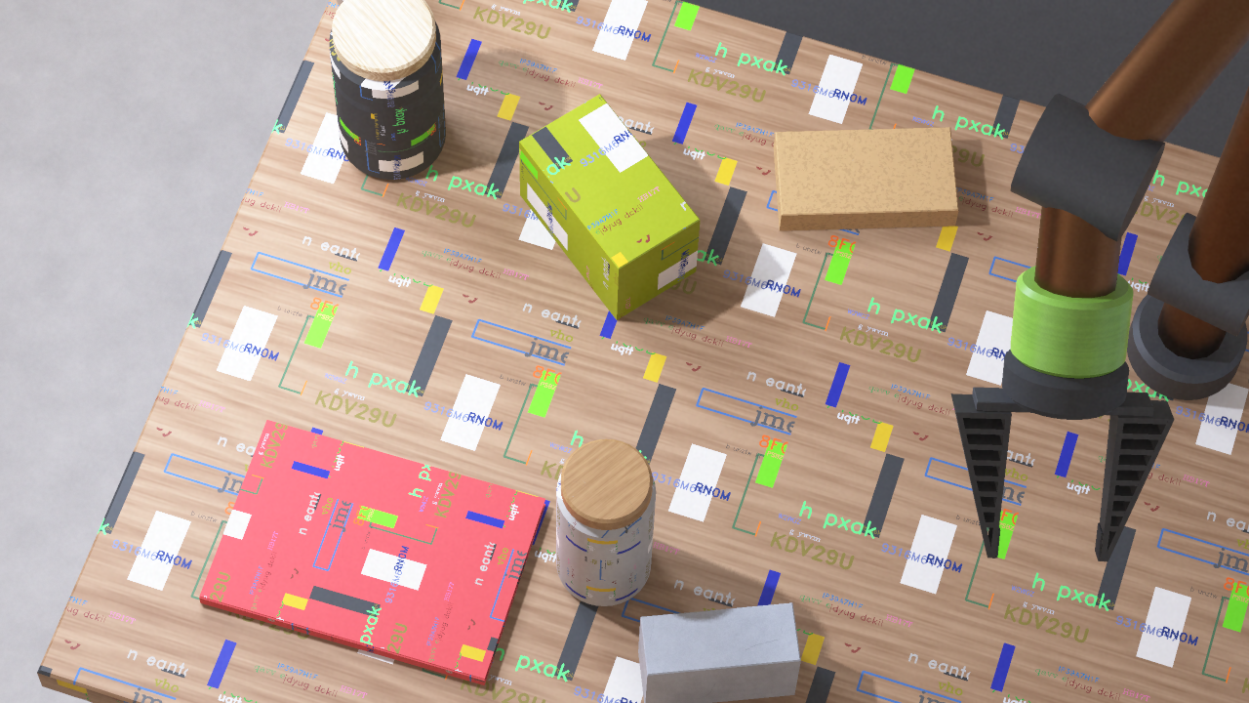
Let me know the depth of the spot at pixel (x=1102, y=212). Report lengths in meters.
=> 1.87
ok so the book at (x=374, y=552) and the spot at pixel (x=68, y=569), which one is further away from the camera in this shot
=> spot at pixel (x=68, y=569)
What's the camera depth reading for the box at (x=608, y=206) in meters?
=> 2.33
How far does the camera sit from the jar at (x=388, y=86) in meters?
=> 2.31
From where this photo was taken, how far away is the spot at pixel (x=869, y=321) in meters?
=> 2.39
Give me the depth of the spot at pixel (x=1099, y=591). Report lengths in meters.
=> 2.30
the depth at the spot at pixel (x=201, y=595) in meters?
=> 2.28
